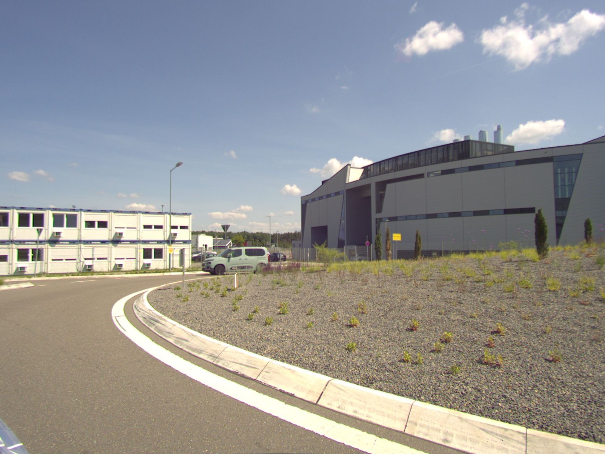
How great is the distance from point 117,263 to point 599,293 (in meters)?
35.2

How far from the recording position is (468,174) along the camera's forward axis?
53.5m

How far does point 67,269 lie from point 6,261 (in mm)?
4386

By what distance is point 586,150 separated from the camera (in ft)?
154

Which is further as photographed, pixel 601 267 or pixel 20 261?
pixel 20 261

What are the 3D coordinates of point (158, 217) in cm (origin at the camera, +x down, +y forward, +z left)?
(-91, 3579, 1395)

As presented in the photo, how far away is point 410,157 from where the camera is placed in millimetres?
65274

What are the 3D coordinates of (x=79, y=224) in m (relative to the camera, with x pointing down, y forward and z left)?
(-0.25, 32.29, 19.66)

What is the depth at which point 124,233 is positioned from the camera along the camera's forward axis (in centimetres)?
3419

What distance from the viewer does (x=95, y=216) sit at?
33.0 meters

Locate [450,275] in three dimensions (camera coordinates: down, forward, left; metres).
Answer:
(0.96, 7.82, -2.99)

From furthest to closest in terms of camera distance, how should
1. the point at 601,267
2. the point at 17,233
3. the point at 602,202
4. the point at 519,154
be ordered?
the point at 519,154 > the point at 602,202 > the point at 17,233 > the point at 601,267

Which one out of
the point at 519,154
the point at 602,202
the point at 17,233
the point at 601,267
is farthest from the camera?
the point at 519,154

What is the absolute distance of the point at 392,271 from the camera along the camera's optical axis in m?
9.68

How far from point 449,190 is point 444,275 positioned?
50.7m

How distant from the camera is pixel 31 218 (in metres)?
30.6

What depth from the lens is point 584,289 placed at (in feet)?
20.3

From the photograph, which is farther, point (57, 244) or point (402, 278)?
point (57, 244)

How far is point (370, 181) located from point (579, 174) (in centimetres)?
2884

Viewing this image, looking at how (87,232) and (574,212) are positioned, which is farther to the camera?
(574,212)

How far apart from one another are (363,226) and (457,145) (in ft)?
75.4

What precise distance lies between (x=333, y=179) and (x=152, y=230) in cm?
4824

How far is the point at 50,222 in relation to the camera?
31.2m
